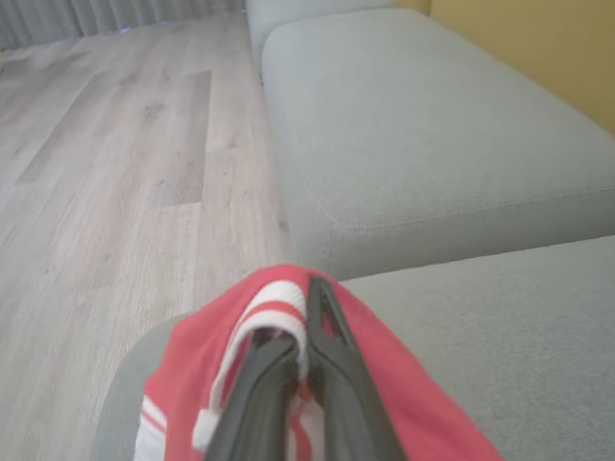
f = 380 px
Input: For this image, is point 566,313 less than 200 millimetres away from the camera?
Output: nope
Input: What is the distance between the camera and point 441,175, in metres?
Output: 0.578 metres
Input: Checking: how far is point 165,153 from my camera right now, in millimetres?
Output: 1460 millimetres
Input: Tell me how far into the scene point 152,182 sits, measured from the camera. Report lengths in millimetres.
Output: 1312 millimetres
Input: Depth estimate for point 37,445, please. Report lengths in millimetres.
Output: 664 millimetres
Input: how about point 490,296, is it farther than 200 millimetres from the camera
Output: yep
